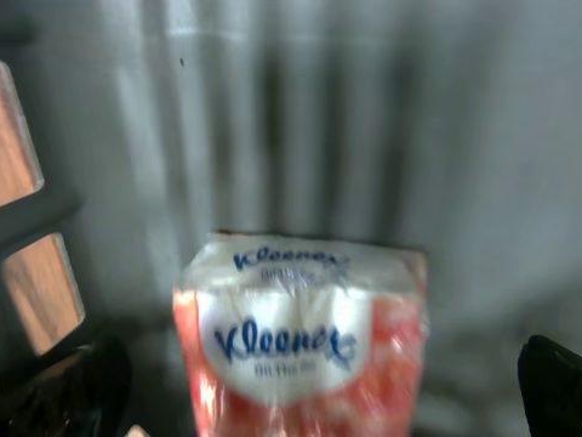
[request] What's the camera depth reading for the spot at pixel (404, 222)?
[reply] 0.090 metres
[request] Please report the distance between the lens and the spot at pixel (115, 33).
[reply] 0.083 metres
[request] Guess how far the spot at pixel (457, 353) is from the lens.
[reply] 0.103 metres
